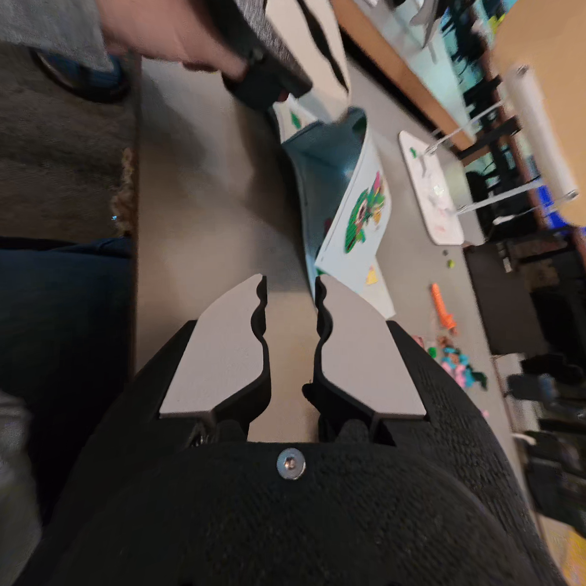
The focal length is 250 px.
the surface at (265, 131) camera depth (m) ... 0.248
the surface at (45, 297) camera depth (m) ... 0.228
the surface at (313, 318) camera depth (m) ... 0.228
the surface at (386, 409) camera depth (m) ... 0.064
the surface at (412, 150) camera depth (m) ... 0.467
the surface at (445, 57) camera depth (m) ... 0.674
